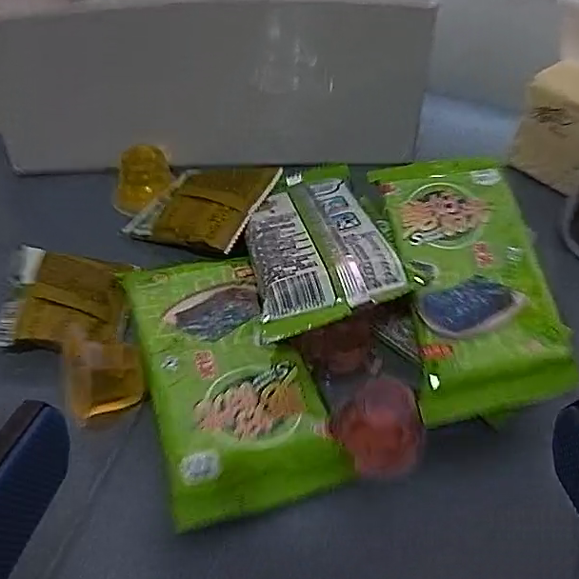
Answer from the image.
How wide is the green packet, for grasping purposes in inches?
2.8 in

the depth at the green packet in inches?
10.2 in

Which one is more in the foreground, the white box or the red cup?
the red cup

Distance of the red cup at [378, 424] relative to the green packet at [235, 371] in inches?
2.7 in

